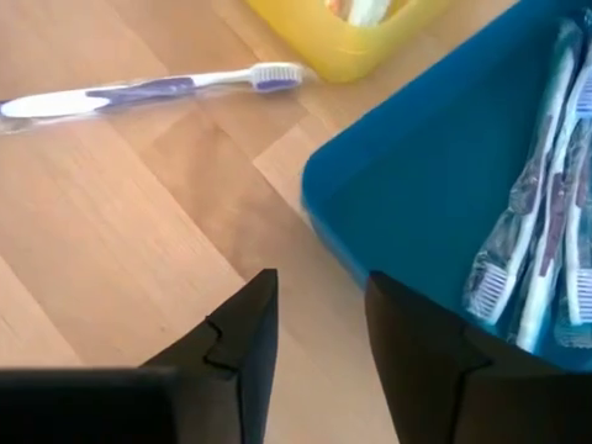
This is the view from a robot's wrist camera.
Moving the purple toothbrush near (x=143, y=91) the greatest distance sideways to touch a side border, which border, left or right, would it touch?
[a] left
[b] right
b
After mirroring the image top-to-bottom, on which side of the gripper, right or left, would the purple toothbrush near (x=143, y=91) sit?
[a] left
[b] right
a
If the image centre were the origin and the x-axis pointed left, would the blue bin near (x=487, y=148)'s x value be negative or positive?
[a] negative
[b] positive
a
